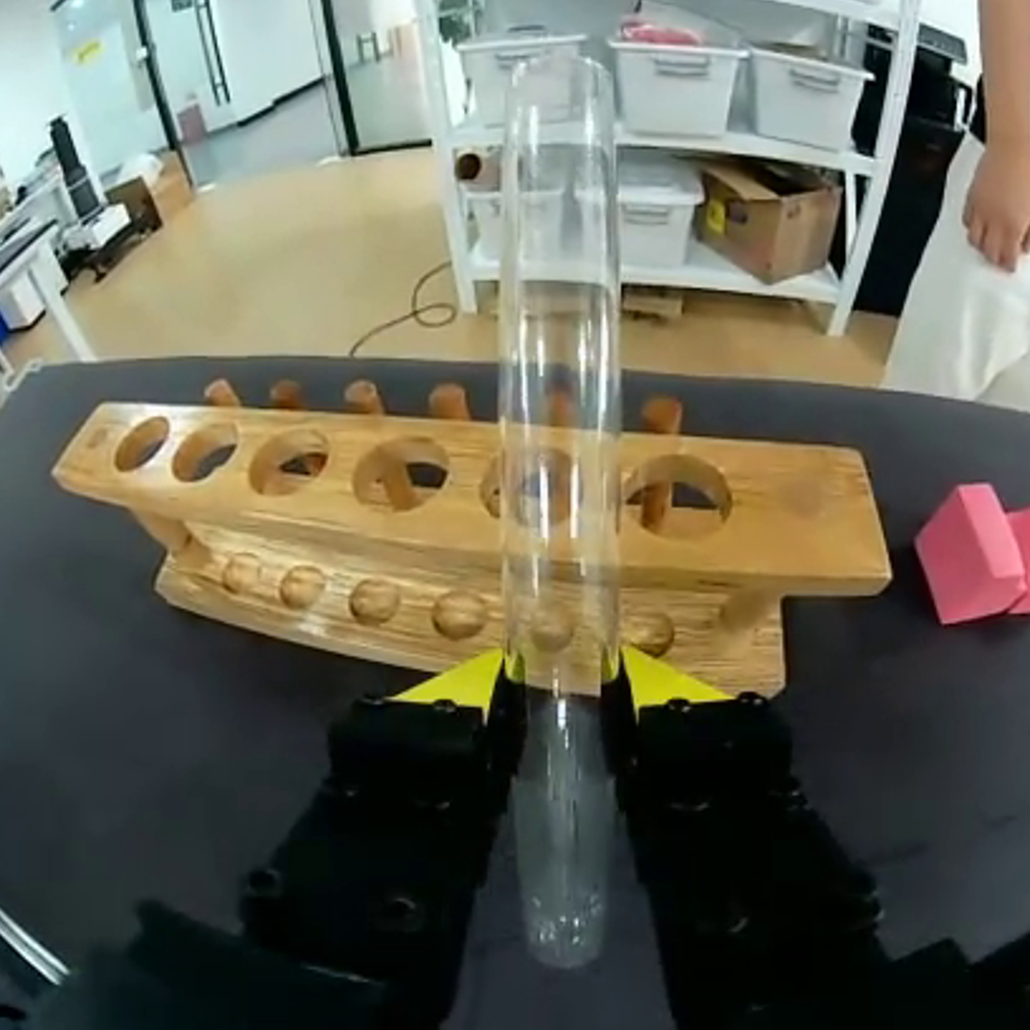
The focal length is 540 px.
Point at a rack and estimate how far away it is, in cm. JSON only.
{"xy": [708, 273], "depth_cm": 138.4}
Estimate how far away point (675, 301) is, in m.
1.502
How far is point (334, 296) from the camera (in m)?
1.734
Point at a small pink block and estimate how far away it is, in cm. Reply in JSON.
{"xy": [968, 546], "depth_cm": 15.5}
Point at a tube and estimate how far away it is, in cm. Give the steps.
Location: (556, 276)
Edge pixels: (501, 512), (617, 512)
Size in the image = 617 - 501 = 116 px
Real size ≈ 2.0 cm
Distance = focal length * real size / size in the image = 540 * 2.0 / 116 = 9.3 cm
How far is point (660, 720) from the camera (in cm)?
7.5
